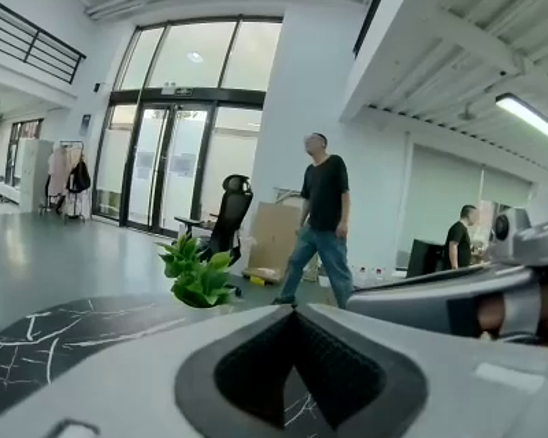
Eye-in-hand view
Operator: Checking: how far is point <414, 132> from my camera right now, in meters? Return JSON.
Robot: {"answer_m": 2.71}
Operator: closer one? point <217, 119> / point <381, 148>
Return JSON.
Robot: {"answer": "point <381, 148>"}
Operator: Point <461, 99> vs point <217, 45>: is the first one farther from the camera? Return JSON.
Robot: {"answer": false}
